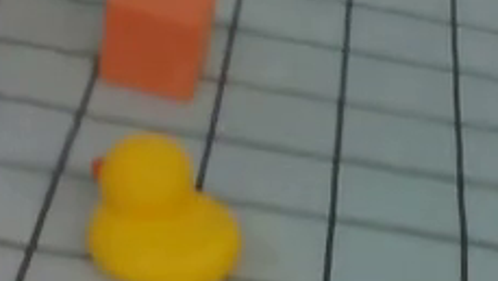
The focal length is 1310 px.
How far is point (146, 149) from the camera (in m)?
0.377
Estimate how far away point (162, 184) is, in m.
0.375
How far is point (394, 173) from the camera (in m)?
0.454
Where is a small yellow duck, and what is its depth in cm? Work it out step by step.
Position in the image: (159, 236)
Edge pixels: (99, 265), (196, 191)
Span in pixels = sqrt((196 - 99)^2 + (265 - 191)^2) = 122 px
Physical span: about 3.5 cm
Distance from the camera = focal length * physical span / span in pixels = 1310 * 3.5 / 122 = 37.6 cm
